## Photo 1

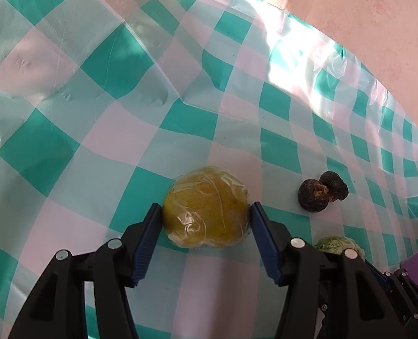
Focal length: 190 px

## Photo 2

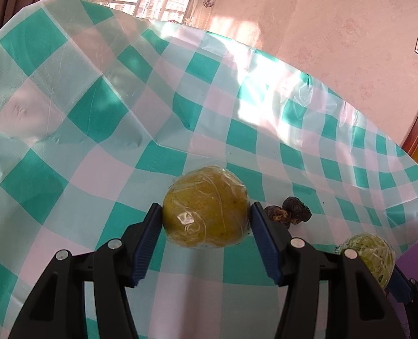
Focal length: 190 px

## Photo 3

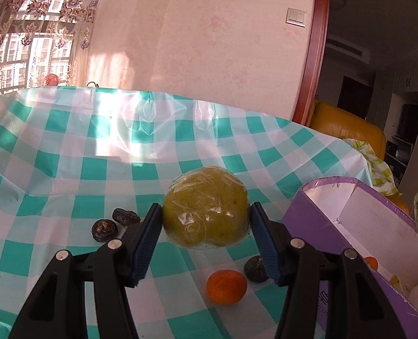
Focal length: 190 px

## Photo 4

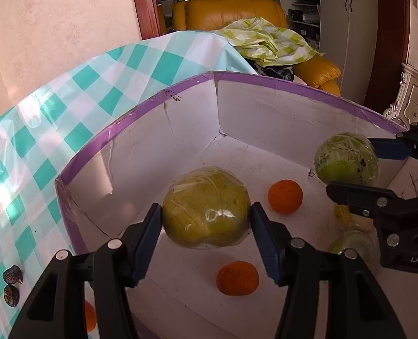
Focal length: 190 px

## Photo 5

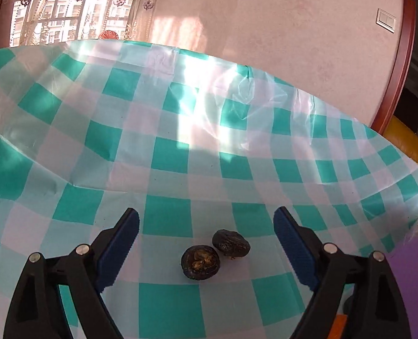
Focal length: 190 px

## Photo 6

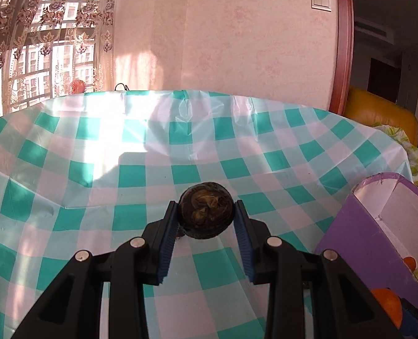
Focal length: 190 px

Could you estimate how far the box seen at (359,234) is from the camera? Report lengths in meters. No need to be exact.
0.16 m.

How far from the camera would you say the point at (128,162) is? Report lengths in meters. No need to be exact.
0.38 m.

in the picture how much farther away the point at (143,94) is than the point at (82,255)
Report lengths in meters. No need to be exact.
0.34 m.

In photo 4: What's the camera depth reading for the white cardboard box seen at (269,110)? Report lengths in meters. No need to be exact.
0.24 m.

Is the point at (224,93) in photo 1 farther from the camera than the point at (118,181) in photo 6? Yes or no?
No.

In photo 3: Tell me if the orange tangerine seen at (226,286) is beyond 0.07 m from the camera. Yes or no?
Yes.

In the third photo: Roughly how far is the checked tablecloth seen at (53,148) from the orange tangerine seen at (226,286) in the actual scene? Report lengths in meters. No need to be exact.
0.42 m.

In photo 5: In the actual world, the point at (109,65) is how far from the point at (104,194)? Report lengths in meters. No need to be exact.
0.23 m.

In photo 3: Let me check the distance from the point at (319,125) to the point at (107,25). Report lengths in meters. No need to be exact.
1.55 m.

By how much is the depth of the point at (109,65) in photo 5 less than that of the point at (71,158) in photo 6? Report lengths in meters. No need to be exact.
0.05 m.

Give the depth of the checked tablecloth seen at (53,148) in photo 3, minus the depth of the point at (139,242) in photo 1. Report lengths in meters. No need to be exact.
0.23 m.

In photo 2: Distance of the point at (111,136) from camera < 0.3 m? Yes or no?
Yes.

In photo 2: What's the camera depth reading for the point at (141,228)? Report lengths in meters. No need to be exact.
0.09 m.

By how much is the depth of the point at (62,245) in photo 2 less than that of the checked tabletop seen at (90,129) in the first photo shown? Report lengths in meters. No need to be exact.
0.03 m.

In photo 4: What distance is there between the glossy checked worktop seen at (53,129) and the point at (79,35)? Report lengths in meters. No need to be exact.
0.44 m.

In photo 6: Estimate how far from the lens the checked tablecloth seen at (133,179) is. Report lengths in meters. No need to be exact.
0.37 m.

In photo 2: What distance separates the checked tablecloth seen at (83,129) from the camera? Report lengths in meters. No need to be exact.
0.16 m.

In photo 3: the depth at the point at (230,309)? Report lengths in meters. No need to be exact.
0.18 m.

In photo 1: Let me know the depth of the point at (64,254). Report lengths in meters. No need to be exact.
0.06 m.

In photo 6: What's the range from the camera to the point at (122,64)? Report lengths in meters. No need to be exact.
0.87 m.

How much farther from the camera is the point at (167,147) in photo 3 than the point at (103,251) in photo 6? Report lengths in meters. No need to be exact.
0.25 m.

